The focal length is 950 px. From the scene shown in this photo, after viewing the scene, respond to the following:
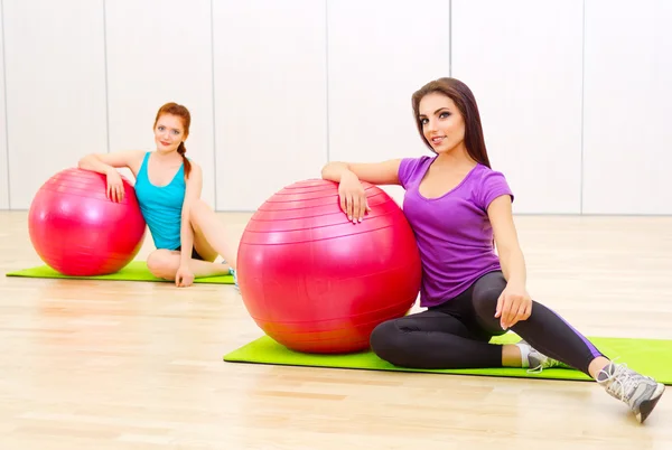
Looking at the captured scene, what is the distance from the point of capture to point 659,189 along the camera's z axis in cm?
730

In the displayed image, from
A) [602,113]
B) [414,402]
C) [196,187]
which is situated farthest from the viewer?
[602,113]

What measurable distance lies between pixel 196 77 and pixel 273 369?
566 cm

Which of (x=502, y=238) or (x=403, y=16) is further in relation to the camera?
(x=403, y=16)

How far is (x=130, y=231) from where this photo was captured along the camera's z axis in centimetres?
441

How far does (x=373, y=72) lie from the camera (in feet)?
25.4

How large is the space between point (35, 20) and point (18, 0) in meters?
0.25

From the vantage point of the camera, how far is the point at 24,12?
8445 millimetres

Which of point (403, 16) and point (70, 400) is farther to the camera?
point (403, 16)

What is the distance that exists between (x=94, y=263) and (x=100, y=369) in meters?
1.75

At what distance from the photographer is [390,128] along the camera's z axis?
7.75 m

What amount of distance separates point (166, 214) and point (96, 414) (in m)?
2.15

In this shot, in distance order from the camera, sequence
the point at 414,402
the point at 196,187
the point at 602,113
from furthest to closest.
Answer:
the point at 602,113
the point at 196,187
the point at 414,402

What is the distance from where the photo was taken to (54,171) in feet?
27.9

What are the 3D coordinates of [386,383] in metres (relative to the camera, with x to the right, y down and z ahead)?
(0.14, 0.43, 2.57)

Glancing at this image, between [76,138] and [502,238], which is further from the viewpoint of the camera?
[76,138]

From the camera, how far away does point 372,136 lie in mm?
7793

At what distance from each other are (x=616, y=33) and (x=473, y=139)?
490 centimetres

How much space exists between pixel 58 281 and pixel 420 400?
8.51 feet

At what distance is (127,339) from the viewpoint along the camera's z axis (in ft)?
10.5

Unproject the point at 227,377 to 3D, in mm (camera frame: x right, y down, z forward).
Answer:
(-303, 429, 2676)

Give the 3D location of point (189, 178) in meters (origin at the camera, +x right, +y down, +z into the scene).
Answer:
(-0.67, -0.21, 4.36)

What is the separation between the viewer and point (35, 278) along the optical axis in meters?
4.61
